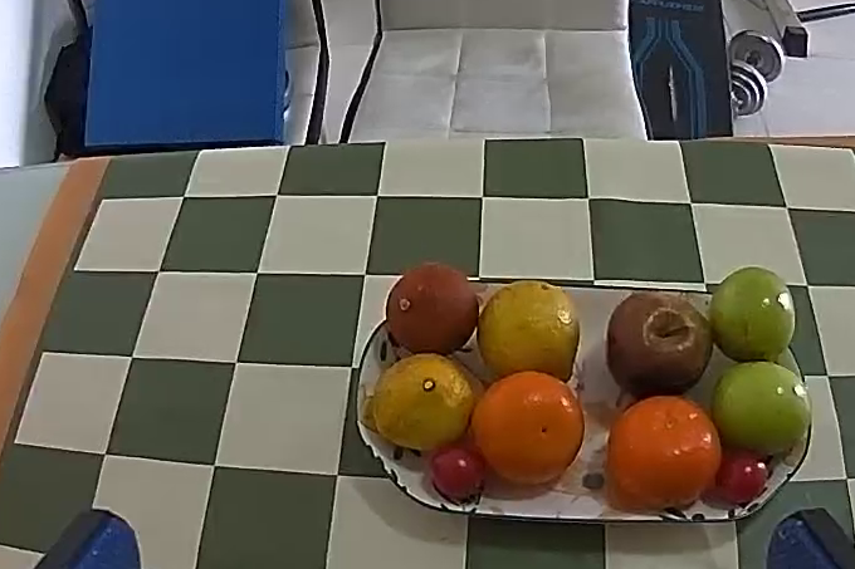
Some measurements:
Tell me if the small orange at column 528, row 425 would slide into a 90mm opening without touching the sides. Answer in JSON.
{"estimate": true}
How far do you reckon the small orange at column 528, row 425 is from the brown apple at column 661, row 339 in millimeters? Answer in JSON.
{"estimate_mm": 93}
